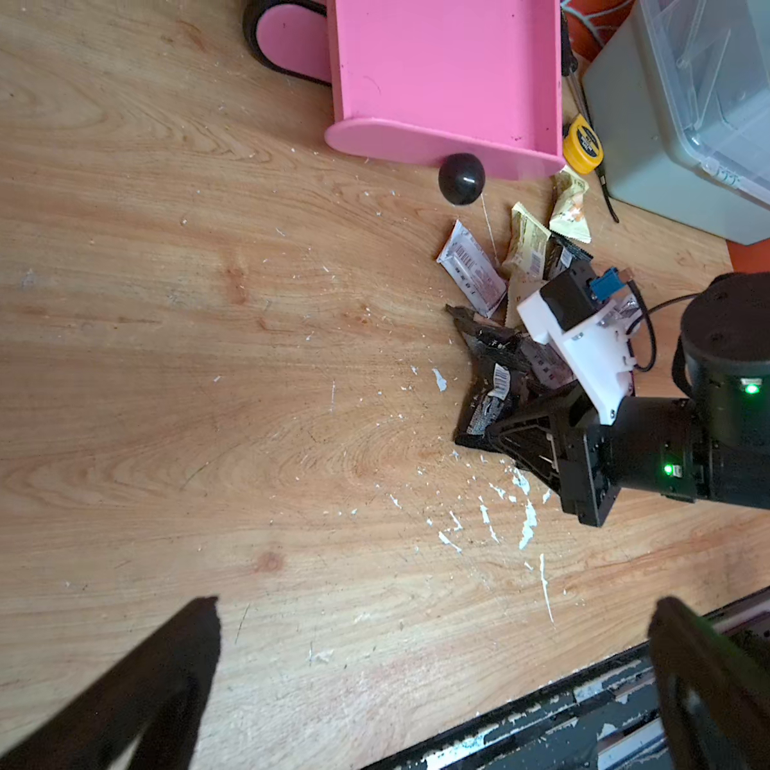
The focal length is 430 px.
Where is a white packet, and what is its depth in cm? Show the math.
Pixel: (470, 266)
Edge pixels: (447, 238), (499, 307)
Size in pixels = sqrt((499 - 447)**2 + (307 - 238)**2) = 86 px
Actual size ~ 7.3 cm
Depth = focal length * actual size / size in pixels = 430 * 7.3 / 86 = 36.5 cm
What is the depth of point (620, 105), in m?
0.54
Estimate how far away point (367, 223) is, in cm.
35.1
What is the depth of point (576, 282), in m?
0.27
